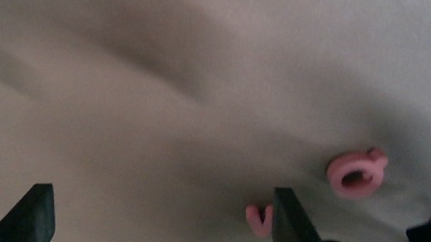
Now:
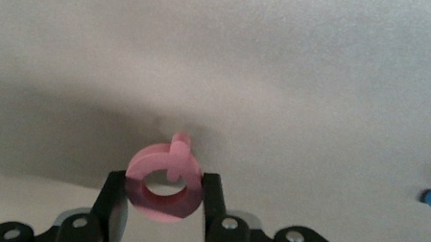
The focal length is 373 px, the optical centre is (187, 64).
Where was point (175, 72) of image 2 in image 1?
[379, 48]
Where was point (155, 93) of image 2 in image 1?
[356, 60]
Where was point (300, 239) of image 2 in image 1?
on the gripper
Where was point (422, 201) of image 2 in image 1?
out of view
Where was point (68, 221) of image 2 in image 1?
on the gripper
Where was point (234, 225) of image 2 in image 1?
on the gripper
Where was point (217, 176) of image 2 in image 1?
on the gripper
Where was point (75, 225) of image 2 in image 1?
on the gripper
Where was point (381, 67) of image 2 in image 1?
out of view
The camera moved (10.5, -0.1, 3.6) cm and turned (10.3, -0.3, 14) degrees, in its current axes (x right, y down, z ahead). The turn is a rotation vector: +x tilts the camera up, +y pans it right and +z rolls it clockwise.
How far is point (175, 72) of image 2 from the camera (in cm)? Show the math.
In image 1: (379, 48)
Lens distortion: small
With the camera's turn undone = (379, 48) rotated by (-10.3, 0.3, -14) degrees = (379, 68)
Disparity in x = 379 − 175 = 204 px
Pixels from centre = 379 − 187 = 192 px
Depth = (focal length × move right − pixels from centre × move ahead) / disparity = (373 × 10.5 − 192 × 3.6) / 204 = (3916.5 − 691.2) / 204 = 3225.3 / 204 = 15.8 cm
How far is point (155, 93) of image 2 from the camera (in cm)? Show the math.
In image 1: (356, 60)
Lens distortion: small
With the camera's turn undone = (356, 60) rotated by (-10.3, 0.3, -14) degrees = (361, 85)
Disparity in x = 361 − 155 = 206 px
Pixels from centre = 361 − 187 = 174 px
Depth = (focal length × move right − pixels from centre × move ahead) / disparity = (373 × 10.5 − 174 × 3.6) / 206 = (3916.5 − 626.4) / 206 = 3290.1 / 206 = 16.0 cm
